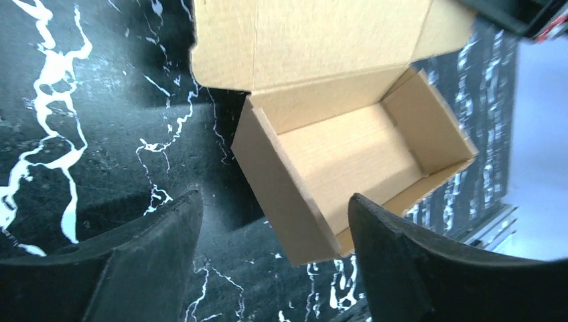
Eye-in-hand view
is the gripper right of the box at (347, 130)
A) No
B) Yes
A) No
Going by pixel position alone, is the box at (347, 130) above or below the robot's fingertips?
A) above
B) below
A) above
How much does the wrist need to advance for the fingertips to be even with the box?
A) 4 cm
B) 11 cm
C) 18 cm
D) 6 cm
B) 11 cm
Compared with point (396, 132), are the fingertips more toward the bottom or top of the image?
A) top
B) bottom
B) bottom
